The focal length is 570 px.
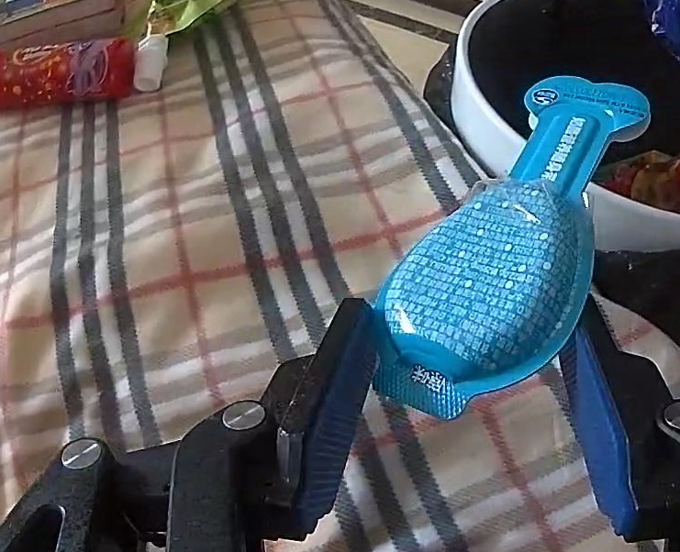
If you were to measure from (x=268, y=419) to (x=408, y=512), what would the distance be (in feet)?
0.314

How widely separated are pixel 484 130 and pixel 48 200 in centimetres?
19.4

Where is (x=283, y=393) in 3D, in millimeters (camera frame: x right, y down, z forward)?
(-10, 19, 92)

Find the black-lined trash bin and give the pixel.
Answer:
(481,60)

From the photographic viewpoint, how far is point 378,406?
0.175m

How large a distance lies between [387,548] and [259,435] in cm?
9.6

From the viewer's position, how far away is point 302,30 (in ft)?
0.934

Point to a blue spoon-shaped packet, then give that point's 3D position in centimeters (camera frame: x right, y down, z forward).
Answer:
(490,271), at (3.0, -0.1, 11.1)

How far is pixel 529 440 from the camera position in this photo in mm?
168

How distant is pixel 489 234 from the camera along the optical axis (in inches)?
4.61

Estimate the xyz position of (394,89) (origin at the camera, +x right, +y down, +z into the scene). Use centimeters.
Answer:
(2.4, -8.7, 25.3)

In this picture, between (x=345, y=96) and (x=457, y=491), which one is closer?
(x=457, y=491)

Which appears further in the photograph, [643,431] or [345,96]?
[345,96]

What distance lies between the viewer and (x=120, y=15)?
0.984 feet

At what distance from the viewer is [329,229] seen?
21.9 centimetres

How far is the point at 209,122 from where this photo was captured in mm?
253

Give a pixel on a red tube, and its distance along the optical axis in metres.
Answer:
(59, 76), 0.251 metres

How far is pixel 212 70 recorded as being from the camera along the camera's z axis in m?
0.274

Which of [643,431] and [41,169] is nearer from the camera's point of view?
[643,431]

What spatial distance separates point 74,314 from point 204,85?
136 millimetres
